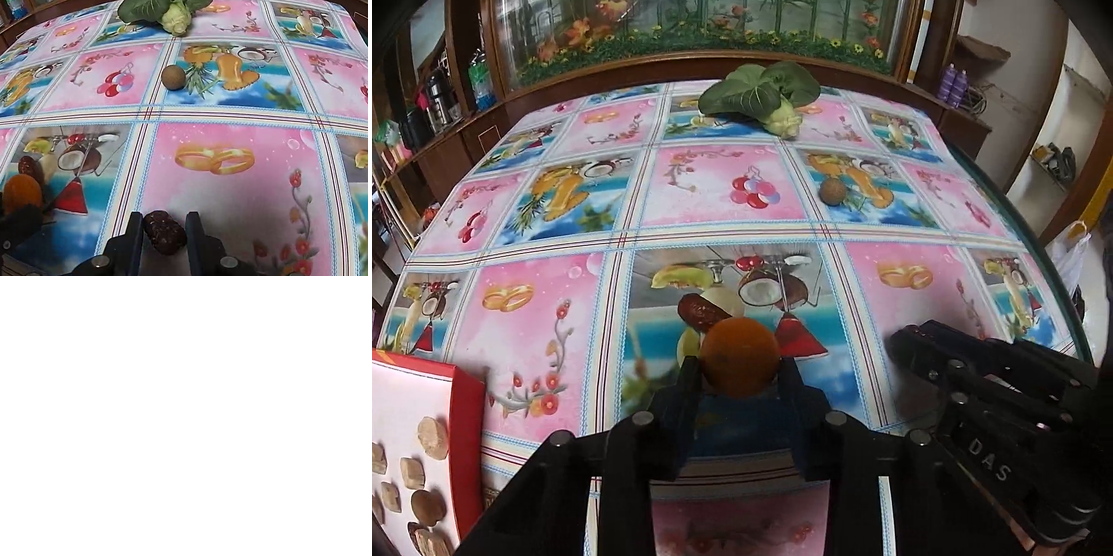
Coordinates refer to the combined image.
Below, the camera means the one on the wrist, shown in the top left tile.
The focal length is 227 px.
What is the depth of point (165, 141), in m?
0.160
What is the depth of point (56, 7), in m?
0.936
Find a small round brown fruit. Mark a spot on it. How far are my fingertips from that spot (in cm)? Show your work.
Where the fingertips would meet: pixel (163, 225), depth ≈ 12.9 cm
Small round brown fruit: pixel (173, 78), depth ≈ 18.1 cm
Forward = object depth - fingertip depth = 18.1 - 12.9 = 5.2 cm
Right of the fingertips ≈ 0.8 cm
Down from the fingertips ≈ -10.8 cm
Straight-line distance = sqrt(forward^2 + right^2 + down^2) = sqrt(5.2^2 + 0.8^2 + (-10.8)^2) = 12.0 cm
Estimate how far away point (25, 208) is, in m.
0.111
